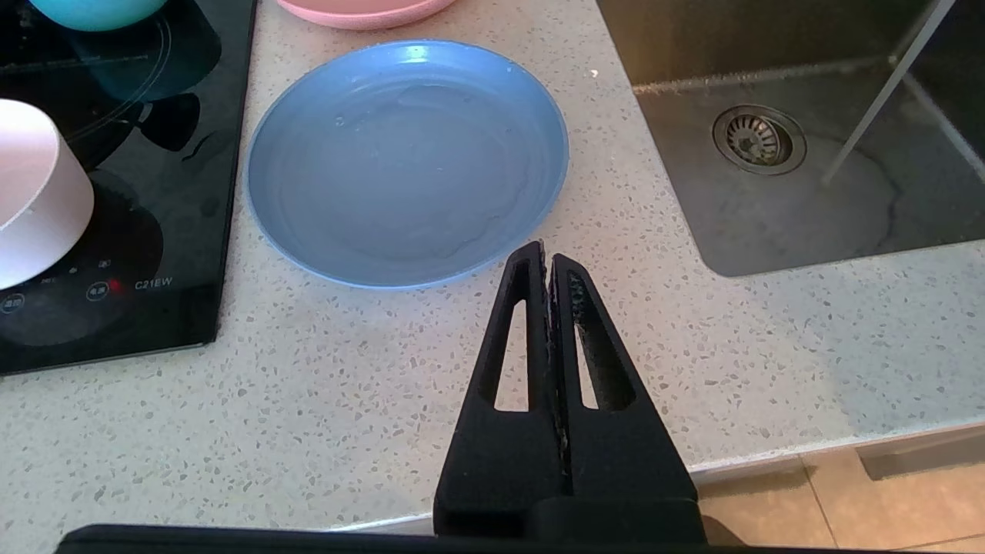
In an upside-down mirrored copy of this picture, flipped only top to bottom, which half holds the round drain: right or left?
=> right
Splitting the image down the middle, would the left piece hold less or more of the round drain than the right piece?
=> less
